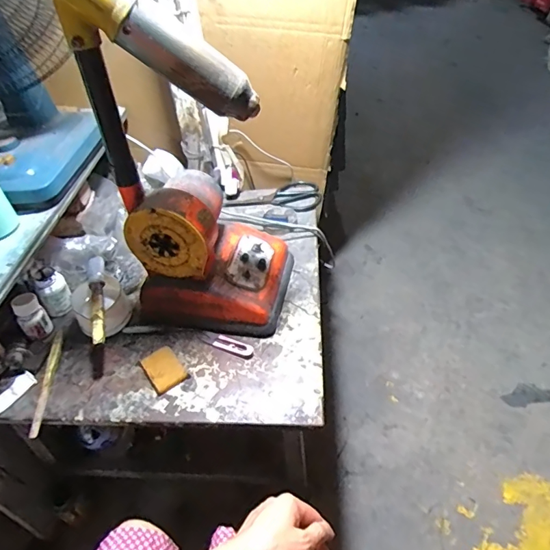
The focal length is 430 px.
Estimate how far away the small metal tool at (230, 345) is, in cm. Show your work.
Edge pixels: (201, 335), (253, 355)
Real size across the view: about 8.9 cm
Apparent size = sqrt((253 - 201)^2 + (355 - 335)^2) = 56 px
Distance from the camera = focal length * real size / apparent size = 430 * 8.9 / 56 = 68.3 cm
